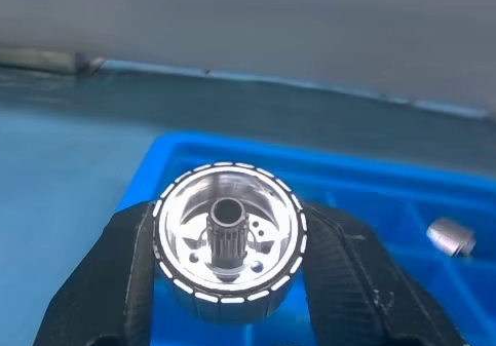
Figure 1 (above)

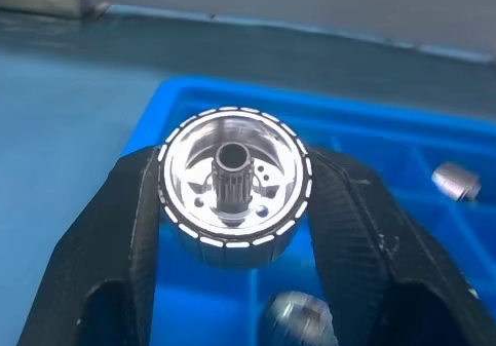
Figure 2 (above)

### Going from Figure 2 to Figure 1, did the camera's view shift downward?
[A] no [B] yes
A

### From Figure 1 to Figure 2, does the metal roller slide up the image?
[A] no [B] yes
B

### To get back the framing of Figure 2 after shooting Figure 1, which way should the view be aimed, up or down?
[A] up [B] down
B

